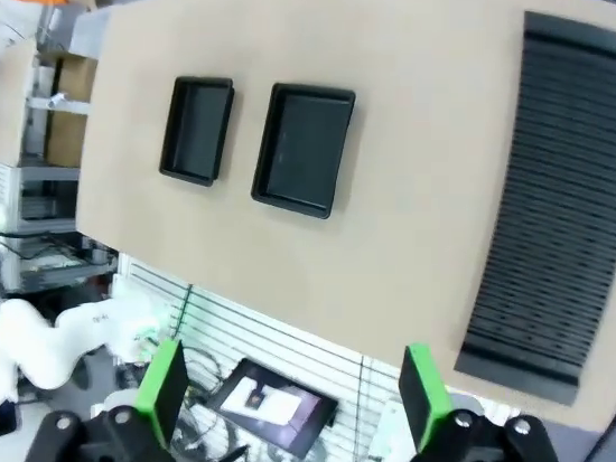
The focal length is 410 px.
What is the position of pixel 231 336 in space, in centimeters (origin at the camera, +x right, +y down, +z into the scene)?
(-17.5, 24.2, 88.8)

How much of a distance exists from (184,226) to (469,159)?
521 mm

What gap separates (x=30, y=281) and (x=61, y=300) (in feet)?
3.10

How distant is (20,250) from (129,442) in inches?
87.96

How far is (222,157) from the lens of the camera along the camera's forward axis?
691 millimetres

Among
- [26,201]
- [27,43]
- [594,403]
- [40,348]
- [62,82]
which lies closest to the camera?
[594,403]

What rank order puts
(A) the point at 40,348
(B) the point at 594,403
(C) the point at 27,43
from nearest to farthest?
(B) the point at 594,403 → (A) the point at 40,348 → (C) the point at 27,43

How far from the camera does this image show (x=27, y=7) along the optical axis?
238.8 centimetres

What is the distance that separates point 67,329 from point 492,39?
0.97m

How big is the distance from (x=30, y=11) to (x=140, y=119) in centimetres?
303.8

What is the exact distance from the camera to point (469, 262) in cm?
51.2

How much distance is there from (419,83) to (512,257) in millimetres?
268

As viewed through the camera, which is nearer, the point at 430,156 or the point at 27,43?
the point at 430,156

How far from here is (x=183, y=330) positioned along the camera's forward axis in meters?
0.96

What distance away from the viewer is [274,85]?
59.5 cm

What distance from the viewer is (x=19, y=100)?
1.37 meters

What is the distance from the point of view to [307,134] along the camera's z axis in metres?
0.61

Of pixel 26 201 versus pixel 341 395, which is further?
pixel 26 201

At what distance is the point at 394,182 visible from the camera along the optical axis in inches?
21.83

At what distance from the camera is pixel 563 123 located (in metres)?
0.42

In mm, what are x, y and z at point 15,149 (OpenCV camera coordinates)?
(-1275, -370, 1399)

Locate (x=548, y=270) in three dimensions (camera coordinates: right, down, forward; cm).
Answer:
(30.5, 4.7, 44.4)

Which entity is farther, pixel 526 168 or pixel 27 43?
pixel 27 43
